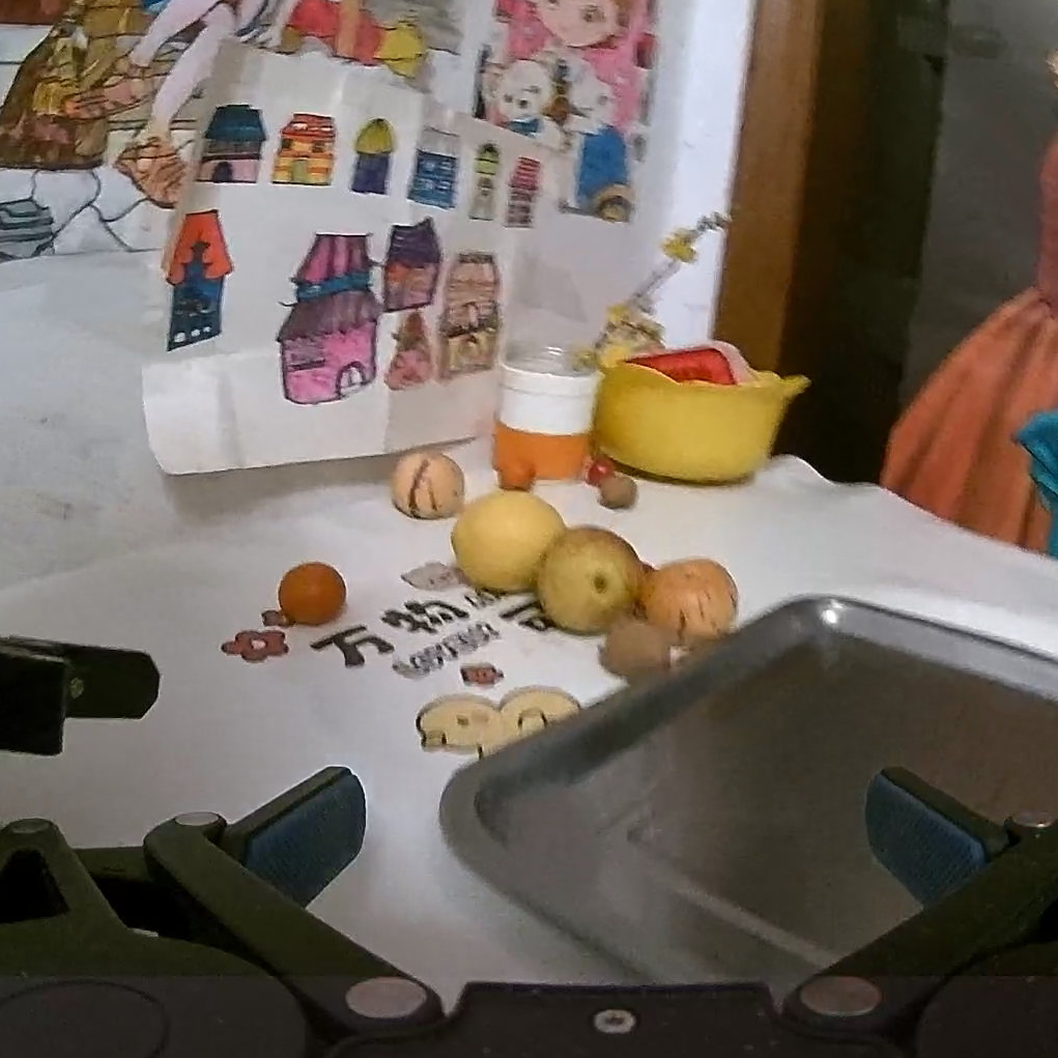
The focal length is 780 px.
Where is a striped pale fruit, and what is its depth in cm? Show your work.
Position in the image: (428, 483)
Endpoints: (390, 483), (465, 483)
Size in the image = 465 - 390 = 75 px
True size ≈ 5.3 cm
Distance = focal length * true size / size in the image = 780 * 5.3 / 75 = 55.1 cm
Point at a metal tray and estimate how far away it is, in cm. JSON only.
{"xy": [815, 755], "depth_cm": 31.2}
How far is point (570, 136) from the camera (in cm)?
61.2
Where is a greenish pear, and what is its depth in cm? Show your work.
Position in the image: (592, 579)
Endpoints: (567, 631), (610, 531)
Size in the image = sqrt((610 - 567)^2 + (631 - 531)^2) = 109 px
True size ≈ 5.3 cm
Distance = focal length * true size / size in the image = 780 * 5.3 / 109 = 37.9 cm
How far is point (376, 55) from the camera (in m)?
0.412
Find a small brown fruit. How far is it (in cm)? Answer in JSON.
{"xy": [638, 647], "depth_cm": 35.7}
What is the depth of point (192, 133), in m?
0.333
